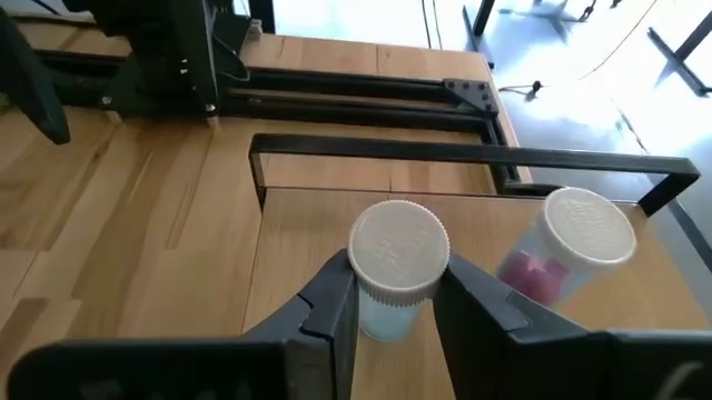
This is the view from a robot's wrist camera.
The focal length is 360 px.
The white cap at pixel (398, 243) less wide than 50 mm? Return a boolean.

true

